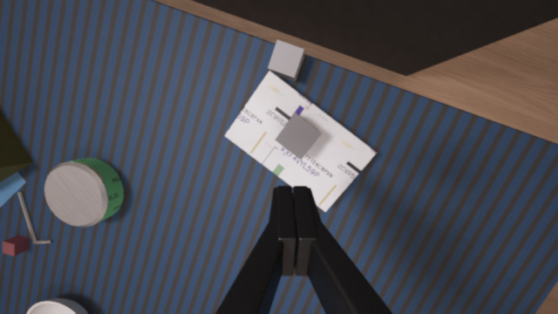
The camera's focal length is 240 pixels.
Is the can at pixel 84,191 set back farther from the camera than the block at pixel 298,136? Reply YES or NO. YES
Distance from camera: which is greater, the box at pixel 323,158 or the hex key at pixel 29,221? the hex key
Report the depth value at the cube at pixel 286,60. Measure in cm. about 24.5 centimetres
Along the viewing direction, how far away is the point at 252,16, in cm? about 101.0 centimetres
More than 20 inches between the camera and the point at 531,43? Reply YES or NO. YES
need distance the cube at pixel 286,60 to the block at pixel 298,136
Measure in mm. about 84 millimetres
